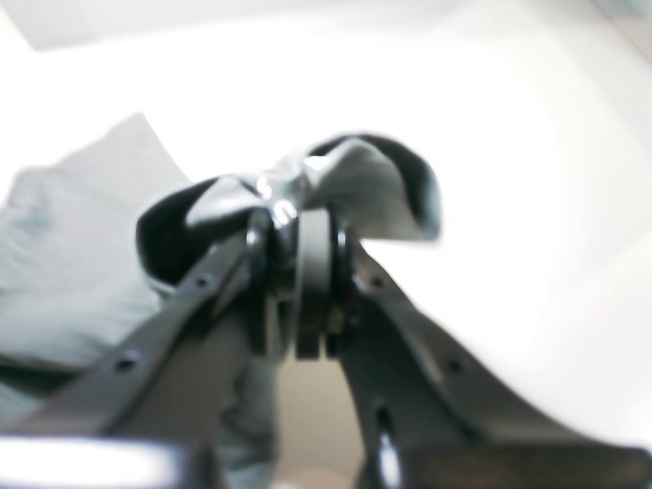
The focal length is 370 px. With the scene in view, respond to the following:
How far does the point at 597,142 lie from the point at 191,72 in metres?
0.53

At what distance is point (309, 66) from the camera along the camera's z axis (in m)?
0.52

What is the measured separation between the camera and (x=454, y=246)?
0.40 m

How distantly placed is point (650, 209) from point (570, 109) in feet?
0.49

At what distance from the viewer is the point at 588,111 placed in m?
0.47

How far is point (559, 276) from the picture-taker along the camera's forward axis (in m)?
0.38

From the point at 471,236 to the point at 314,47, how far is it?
0.35 m

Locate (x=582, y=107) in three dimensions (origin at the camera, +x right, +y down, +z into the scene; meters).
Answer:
(0.310, -0.167, 0.478)

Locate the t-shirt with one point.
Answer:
(54, 272)

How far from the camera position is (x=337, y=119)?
1.557 ft

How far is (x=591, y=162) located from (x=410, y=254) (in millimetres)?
239

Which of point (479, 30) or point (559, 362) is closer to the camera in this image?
point (559, 362)

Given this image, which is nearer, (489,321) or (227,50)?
(489,321)

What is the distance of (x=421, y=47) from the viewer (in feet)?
1.75

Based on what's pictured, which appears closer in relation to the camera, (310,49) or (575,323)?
(575,323)

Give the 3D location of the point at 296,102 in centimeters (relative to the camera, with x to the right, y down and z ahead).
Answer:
(-4.0, -18.7, 48.8)

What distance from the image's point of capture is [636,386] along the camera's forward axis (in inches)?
13.34

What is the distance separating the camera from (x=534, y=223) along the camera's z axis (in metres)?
0.41
